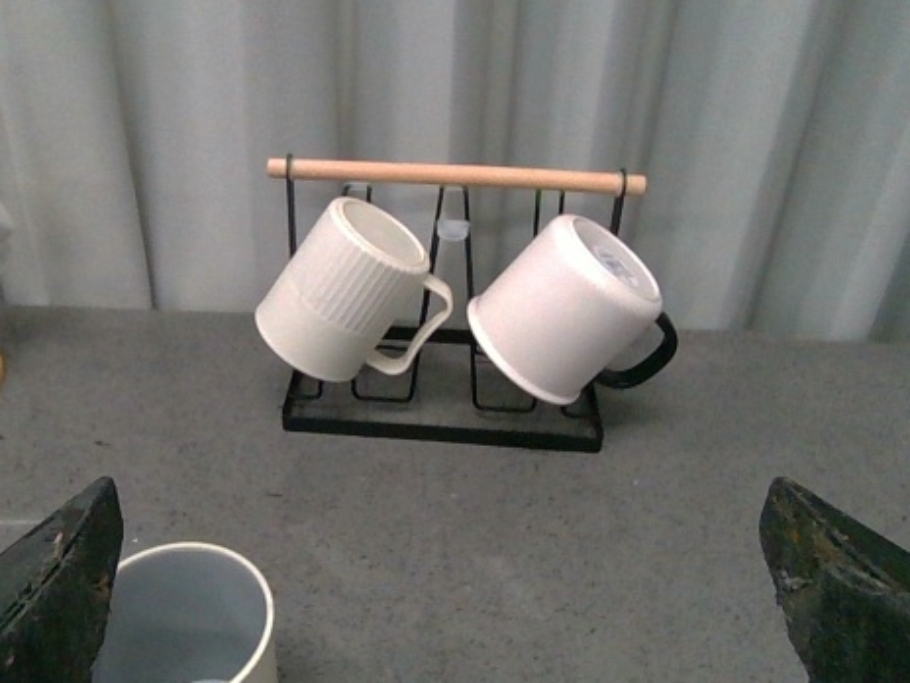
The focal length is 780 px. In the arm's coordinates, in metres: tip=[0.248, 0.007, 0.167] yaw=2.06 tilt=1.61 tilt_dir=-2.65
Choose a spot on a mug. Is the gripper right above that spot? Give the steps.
Mug: at (357, 269)
Going straight down, the gripper lands: below the picture
Offset right in the picture ≈ -0.015 m
Offset up in the picture ≈ 0.355 m
Picture right, in the arm's axes = (cos(yaw), sin(yaw)) = (cos(2.06), sin(2.06)) = (-0.470, 0.883)
Picture up, in the arm's axes = (-sin(yaw), cos(yaw)) = (-0.883, -0.470)
Move = offset right * picture right + offset up * picture up = -0.015 * (-0.470, 0.883) + 0.355 * (-0.883, -0.470) = (-0.306, -0.180) m
Goal = tip + move = (0.248, 0.007) + (-0.306, -0.180) = (-0.058, -0.173) m
Distance to move = sqrt((-0.306)^2 + (-0.180)^2) = 0.355 m
Lined up (within 0.02 m)? 0.355 >= 0.02, so no
